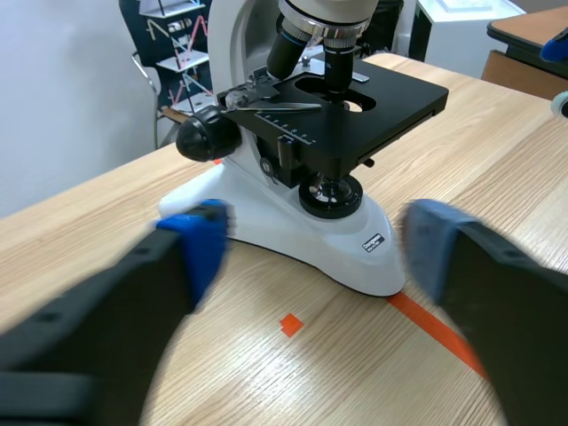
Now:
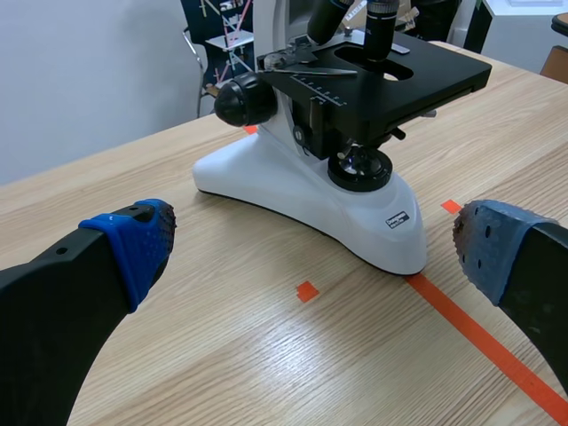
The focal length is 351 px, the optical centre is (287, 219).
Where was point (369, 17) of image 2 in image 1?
[328, 52]
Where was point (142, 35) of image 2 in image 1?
[89, 62]
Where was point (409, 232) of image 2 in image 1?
[386, 254]
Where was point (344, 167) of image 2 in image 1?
[316, 195]
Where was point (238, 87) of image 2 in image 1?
[199, 123]
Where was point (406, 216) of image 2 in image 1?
[382, 238]
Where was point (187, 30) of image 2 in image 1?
[136, 54]
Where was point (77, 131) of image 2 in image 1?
[26, 167]
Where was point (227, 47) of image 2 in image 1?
[180, 69]
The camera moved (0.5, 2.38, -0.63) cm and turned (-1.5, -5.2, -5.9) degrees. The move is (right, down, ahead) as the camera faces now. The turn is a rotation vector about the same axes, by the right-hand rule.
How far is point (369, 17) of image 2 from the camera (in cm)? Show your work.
Match in image 1: (328, 52)
Lens distortion: small
Without the rotation = (328, 52) rotated by (1.5, 5.2, 5.9) degrees = (380, 45)
Disparity in y = 45 - 17 = 28 px
Pixels from centre = 45 - 219 = -174 px
Depth = (focal length * move down - pixels from centre * move ahead) / disparity = (351 * 2.38 - (-174) * (-0.63)) / 28 = (835.38 - 109.62) / 28 = 725.76 / 28 = 25.9 cm
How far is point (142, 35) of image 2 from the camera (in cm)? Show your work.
Match in image 1: (89, 62)
Lens distortion: small
Without the rotation = (89, 62) rotated by (1.5, 5.2, 5.9) degrees = (144, 41)
Disparity in y = 41 - 35 = 6 px, too small to triangulate
Depth ≈ 132.6 cm
